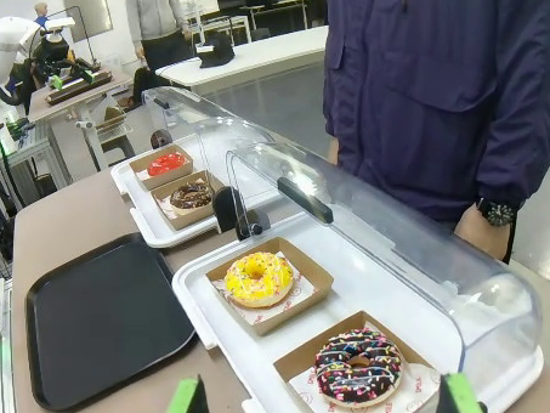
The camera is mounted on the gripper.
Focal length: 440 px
**Seen from the camera, which is farther off, the surface at x=390, y=80 or the surface at x=7, y=301?**
surface at x=7, y=301

**Can you tell how far the surface at x=321, y=228 is from the camera, in cm? Round it.**
71

**nearer the camera? the surface at x=472, y=102 or the surface at x=166, y=135**
surface at x=472, y=102

**Of the surface at x=7, y=209 and the surface at x=310, y=360, is the latter farther from the camera?**
no

**Estimate the true distance between the surface at x=7, y=209 and the surface at x=321, y=228. (in cm) Round it.**
251

